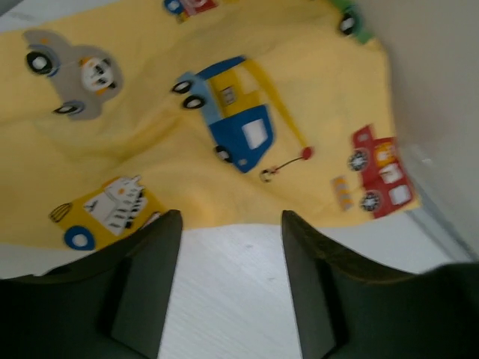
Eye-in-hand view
The cloth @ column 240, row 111 lies roughly 10 cm from the fingertips.
